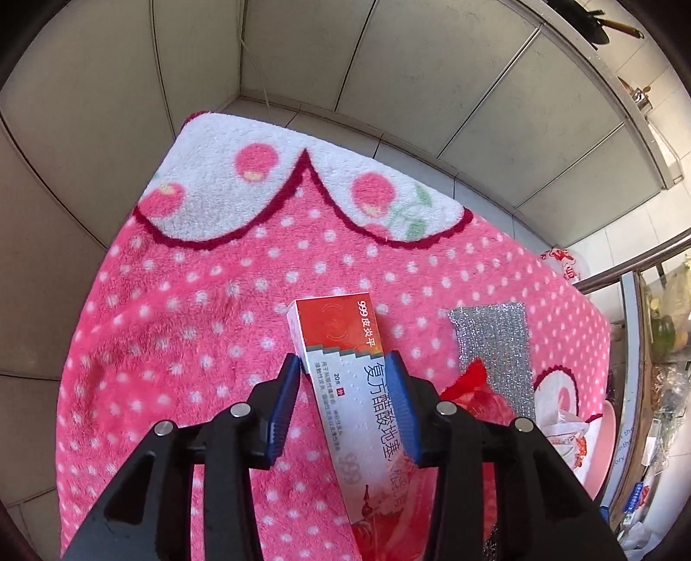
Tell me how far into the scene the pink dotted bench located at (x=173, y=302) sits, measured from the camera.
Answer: 12.3 centimeters
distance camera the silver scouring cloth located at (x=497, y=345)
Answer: 16.5 centimeters
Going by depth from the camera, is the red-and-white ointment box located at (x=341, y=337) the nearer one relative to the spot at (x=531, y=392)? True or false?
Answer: true
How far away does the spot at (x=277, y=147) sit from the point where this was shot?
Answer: 15.7 centimeters
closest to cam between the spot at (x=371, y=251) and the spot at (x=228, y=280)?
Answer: the spot at (x=228, y=280)
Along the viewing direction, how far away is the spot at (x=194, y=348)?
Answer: 12.3 centimeters
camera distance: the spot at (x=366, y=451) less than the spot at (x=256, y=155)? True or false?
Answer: true
